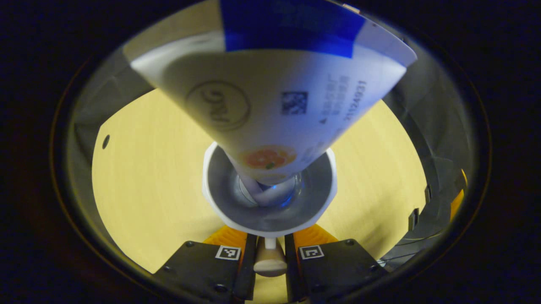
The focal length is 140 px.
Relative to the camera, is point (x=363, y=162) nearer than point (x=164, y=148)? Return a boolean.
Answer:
False
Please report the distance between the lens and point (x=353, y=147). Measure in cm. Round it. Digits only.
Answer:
26
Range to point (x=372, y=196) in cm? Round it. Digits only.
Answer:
22
